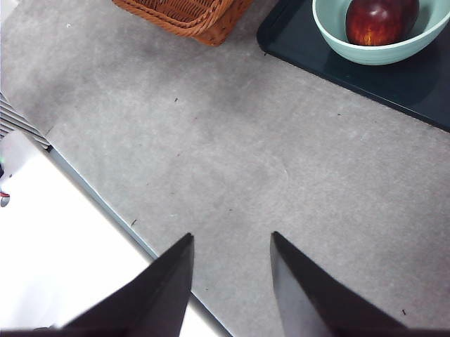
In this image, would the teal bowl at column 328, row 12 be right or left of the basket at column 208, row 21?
Right.
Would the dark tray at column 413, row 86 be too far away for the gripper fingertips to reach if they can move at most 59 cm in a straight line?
Nope.
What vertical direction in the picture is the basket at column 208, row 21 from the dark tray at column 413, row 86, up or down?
Up.
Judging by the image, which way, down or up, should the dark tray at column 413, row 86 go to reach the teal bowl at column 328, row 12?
Up.
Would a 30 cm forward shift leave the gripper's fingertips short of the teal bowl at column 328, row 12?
Nope.
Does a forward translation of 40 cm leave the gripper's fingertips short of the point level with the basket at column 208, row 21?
Nope.
